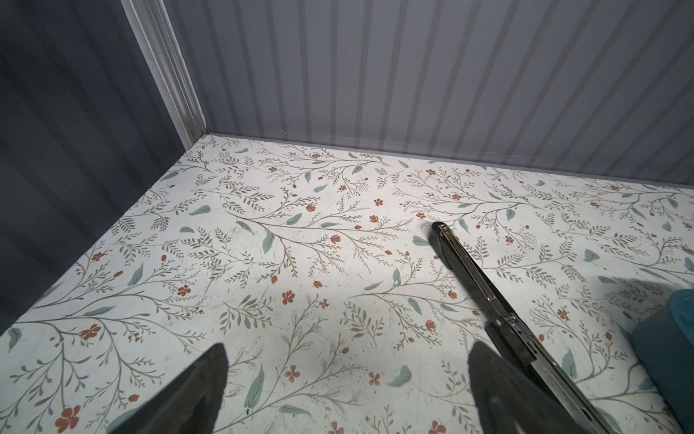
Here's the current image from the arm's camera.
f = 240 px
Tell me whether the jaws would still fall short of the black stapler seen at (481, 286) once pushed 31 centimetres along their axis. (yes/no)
no
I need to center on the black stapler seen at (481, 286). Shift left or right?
right
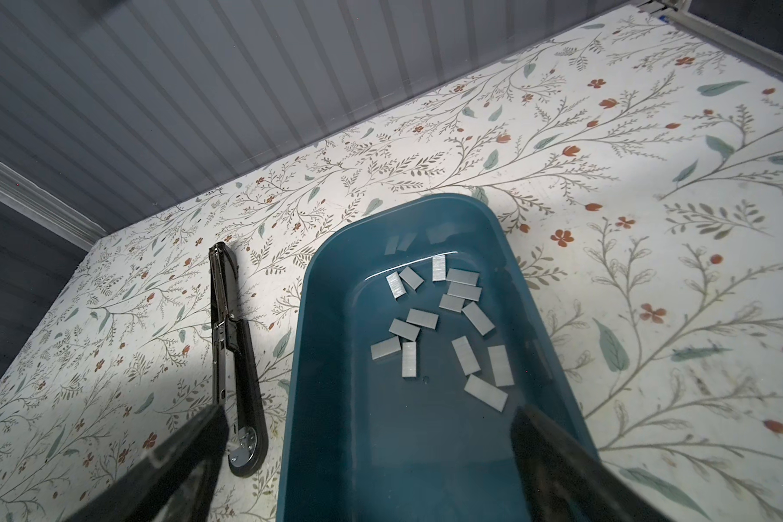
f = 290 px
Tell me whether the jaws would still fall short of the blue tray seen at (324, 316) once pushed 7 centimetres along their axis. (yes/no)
yes
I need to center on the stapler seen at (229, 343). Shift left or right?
left
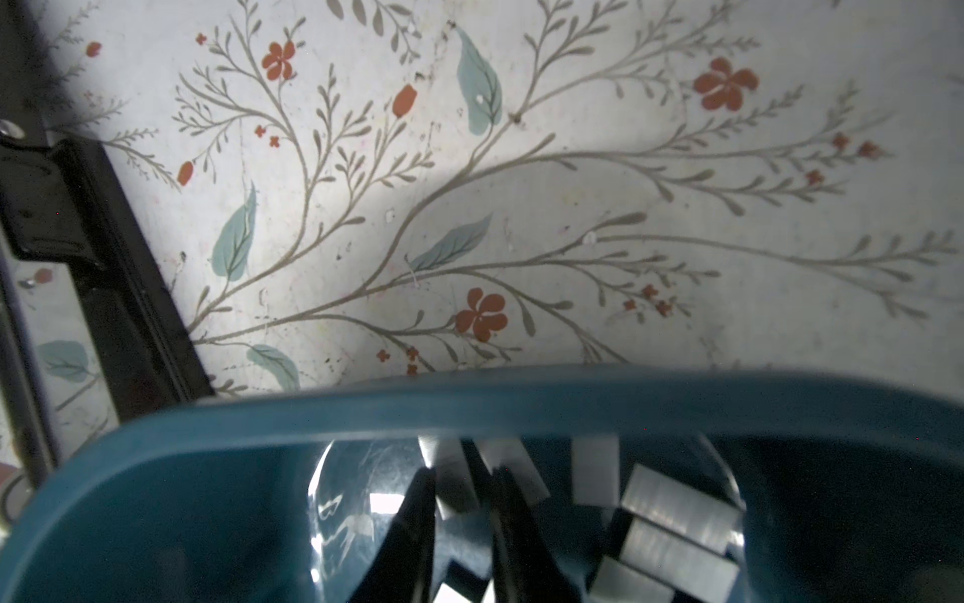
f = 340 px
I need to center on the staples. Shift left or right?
right
